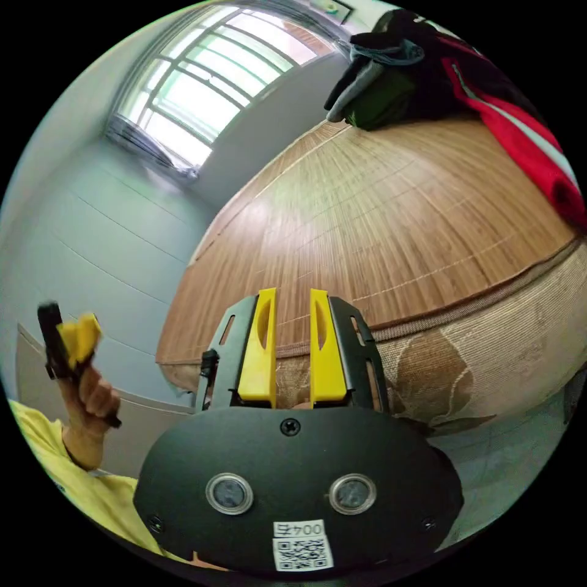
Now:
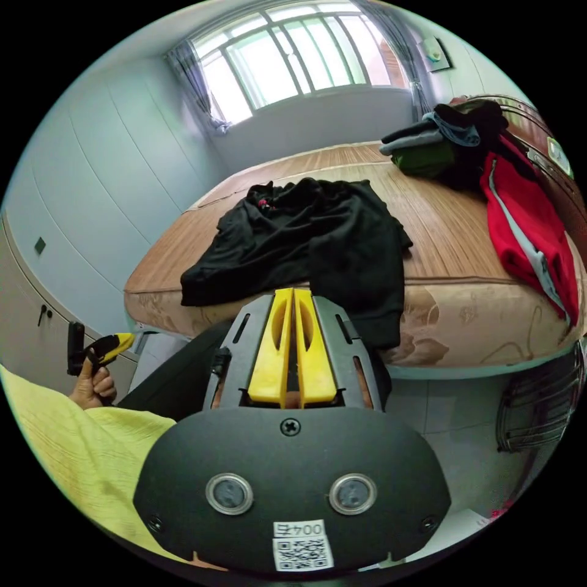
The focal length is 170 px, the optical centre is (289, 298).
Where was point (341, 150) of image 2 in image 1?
[302, 141]
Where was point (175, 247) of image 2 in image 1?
[182, 302]
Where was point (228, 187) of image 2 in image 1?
[215, 226]
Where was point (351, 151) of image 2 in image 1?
[310, 138]
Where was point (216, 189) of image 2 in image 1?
[207, 232]
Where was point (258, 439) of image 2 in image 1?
on the gripper
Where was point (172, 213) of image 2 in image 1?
[179, 270]
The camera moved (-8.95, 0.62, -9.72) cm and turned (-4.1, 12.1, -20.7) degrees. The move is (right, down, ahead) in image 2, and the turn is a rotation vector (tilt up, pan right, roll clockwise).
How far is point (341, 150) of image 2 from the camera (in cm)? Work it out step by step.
Same point in image 1: (302, 141)
Lens distortion: too large to triangulate
Depth by eye ≈ 105.0 cm
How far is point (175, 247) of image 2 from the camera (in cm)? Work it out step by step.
Same point in image 1: (182, 302)
Lens distortion: too large to triangulate
Depth by eye ≈ 78.9 cm
